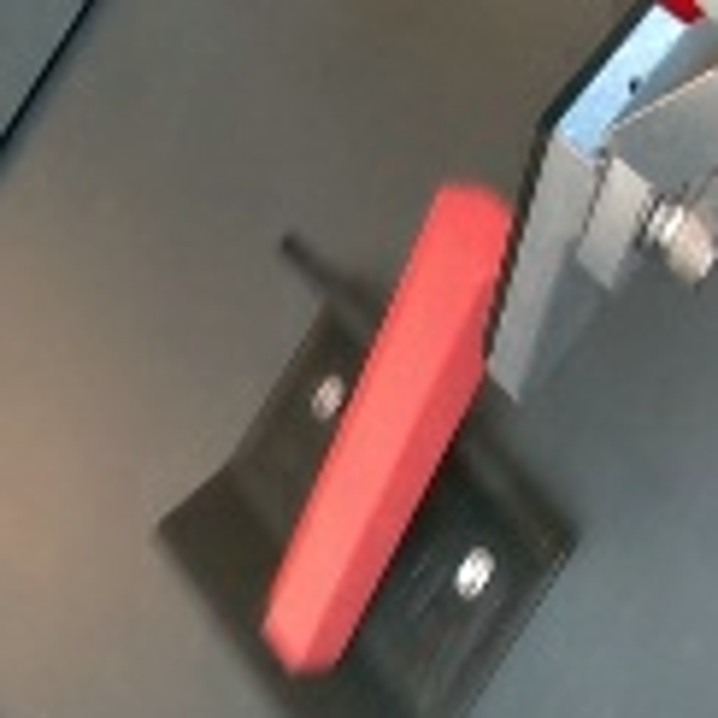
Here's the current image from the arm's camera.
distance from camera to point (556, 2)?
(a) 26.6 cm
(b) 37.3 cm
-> b
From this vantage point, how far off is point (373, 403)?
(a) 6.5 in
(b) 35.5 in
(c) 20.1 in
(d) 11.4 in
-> d
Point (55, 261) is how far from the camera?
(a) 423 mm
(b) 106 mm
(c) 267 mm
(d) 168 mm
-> a
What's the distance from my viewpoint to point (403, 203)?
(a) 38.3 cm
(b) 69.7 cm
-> a
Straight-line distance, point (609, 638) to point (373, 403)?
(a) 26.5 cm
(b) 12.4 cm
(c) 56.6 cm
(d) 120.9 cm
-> b
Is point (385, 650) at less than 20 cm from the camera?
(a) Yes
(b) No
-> b
